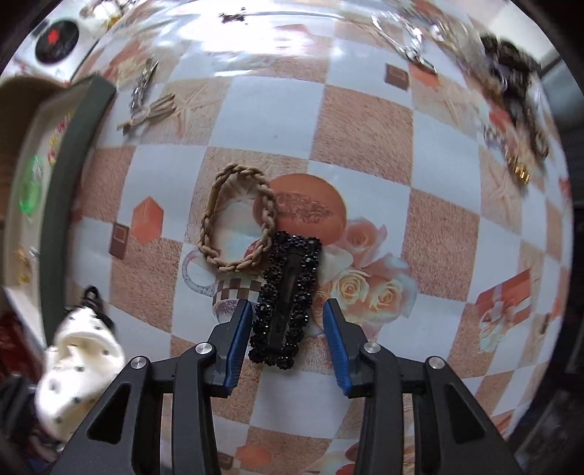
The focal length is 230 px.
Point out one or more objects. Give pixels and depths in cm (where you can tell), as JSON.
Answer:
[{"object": "black beaded hair clip", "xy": [288, 296], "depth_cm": 12.1}, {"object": "braided tan hair tie", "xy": [239, 219]}]

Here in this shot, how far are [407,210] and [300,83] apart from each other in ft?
0.367

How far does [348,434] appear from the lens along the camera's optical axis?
0.411ft

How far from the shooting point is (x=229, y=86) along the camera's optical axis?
12.8 cm

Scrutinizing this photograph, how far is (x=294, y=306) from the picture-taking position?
0.119 m

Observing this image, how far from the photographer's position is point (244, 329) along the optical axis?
97 millimetres

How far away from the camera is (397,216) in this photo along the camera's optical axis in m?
0.123

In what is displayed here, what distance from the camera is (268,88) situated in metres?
0.126

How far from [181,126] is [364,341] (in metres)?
0.171

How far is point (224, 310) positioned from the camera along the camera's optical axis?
5.09 inches

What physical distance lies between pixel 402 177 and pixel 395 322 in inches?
3.55

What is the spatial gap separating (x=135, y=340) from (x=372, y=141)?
21.9 centimetres

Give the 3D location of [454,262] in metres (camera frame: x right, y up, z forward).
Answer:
(0.113, -0.009, 0.120)

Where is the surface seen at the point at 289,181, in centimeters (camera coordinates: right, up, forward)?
(0.2, 3.9, 12.6)

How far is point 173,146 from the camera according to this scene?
0.131m
